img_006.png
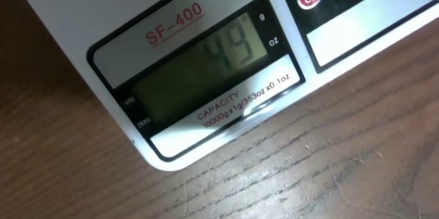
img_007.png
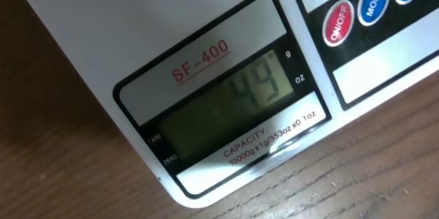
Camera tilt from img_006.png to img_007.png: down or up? up
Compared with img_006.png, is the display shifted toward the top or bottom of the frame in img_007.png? bottom
